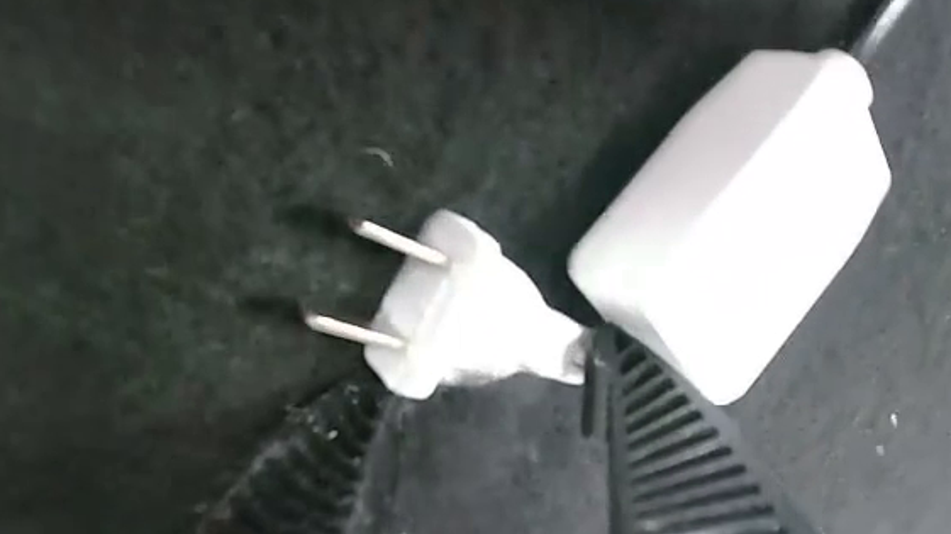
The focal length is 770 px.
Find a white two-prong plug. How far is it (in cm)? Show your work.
Location: (448, 317)
Edges: (396, 392), (504, 258)
Size in pixels = √((504 - 396)² + (392 - 258)²) = 172 px
Real size ≈ 2.4 cm
Distance from the camera = focal length × real size / size in pixels = 770 × 2.4 / 172 = 10.7 cm
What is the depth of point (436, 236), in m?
0.105
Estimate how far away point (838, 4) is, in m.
0.129
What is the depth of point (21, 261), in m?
0.083
